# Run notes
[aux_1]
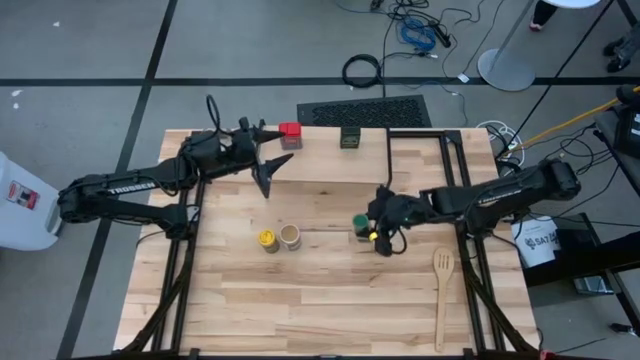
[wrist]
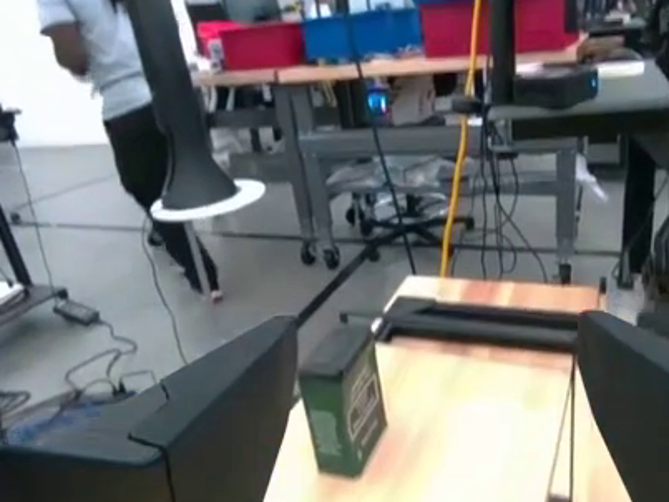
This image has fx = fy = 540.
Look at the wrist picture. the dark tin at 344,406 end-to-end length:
9.3 centimetres
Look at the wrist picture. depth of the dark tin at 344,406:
32.3 centimetres
